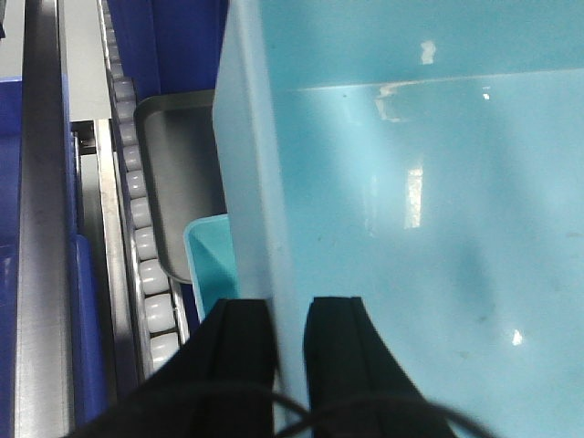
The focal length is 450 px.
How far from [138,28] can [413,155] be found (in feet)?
1.19

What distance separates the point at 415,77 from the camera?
0.23 metres

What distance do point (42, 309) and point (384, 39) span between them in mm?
303

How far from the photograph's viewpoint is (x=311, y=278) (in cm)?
19.8

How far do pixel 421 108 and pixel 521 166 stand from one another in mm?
58

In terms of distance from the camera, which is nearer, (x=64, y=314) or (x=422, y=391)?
(x=422, y=391)

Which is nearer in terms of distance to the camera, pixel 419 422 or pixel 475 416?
pixel 419 422

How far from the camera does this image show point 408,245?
20.8cm

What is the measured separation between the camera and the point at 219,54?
1.689 ft

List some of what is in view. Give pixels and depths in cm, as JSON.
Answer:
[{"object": "dark grey tray", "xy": [183, 174], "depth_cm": 48.8}]

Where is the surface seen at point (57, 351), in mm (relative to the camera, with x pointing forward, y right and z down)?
(324, -157, 108)

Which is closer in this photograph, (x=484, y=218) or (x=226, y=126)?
(x=226, y=126)

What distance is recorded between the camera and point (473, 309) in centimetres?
20.7

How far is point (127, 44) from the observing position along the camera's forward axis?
49.1cm

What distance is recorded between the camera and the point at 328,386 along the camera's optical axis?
0.253 feet

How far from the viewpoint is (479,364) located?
0.659 feet

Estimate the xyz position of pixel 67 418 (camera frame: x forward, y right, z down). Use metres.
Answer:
(0.303, -0.141, 0.145)

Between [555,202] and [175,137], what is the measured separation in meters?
0.39
